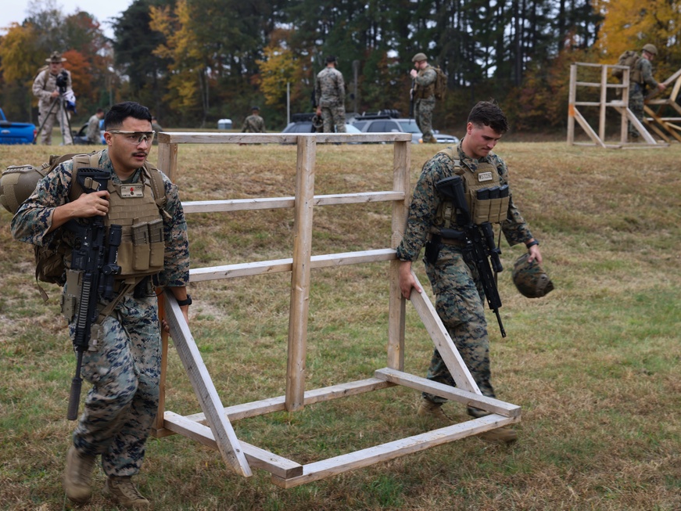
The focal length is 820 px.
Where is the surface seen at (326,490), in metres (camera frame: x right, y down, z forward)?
(-0.07, 1.23, 4.32)

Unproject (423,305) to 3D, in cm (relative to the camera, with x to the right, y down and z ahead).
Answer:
(53, 32, 524)

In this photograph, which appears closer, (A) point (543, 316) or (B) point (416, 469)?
(B) point (416, 469)

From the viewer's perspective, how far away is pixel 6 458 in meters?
4.55

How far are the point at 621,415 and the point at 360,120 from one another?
25080 millimetres

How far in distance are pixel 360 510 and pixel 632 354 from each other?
3.83 meters

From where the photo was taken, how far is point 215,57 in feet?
214

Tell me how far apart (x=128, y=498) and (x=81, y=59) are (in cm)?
7052

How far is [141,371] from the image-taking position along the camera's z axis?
3980mm

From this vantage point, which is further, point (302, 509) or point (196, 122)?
point (196, 122)

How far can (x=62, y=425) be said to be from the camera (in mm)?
5061

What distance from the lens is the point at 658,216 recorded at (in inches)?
517

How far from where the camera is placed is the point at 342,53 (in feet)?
184

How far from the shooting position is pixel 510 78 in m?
48.9

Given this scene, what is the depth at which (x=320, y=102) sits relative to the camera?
1718 cm

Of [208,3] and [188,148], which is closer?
[188,148]

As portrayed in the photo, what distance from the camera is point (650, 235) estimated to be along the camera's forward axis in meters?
12.4

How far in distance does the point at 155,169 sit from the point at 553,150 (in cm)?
1387

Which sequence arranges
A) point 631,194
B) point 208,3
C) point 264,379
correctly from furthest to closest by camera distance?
point 208,3
point 631,194
point 264,379

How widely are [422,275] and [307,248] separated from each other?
210 inches

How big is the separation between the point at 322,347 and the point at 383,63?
48.2 metres

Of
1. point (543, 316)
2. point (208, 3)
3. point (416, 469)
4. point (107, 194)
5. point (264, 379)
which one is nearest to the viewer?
point (107, 194)

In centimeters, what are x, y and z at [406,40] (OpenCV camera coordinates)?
(428, -1383, 5276)
